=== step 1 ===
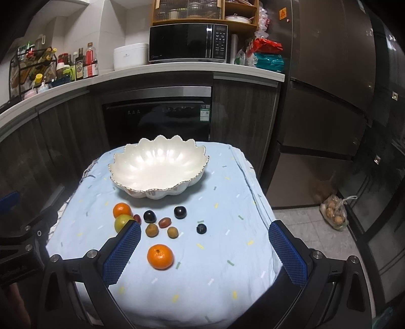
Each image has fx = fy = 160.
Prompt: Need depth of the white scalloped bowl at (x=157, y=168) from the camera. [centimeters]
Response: 47.4 centimeters.

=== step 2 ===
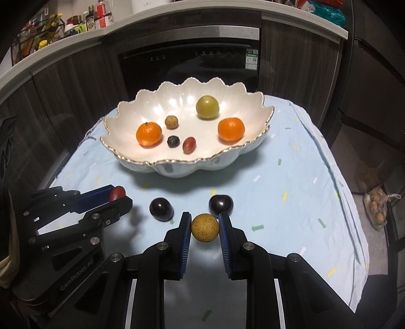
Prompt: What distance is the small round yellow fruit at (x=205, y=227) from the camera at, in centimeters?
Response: 10.3 centimeters.

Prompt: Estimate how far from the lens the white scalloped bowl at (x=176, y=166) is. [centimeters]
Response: 15.2 centimeters.

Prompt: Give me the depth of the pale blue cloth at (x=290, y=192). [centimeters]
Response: 18.6 centimeters.

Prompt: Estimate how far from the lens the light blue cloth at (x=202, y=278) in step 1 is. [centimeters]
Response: 22.2 centimeters.

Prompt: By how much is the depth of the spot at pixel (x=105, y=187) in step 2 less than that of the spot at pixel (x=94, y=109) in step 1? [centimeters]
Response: 49.5 centimeters.

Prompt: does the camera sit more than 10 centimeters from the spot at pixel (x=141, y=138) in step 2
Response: Yes.

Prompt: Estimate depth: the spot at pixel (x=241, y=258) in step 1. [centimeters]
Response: 25.4 centimeters.

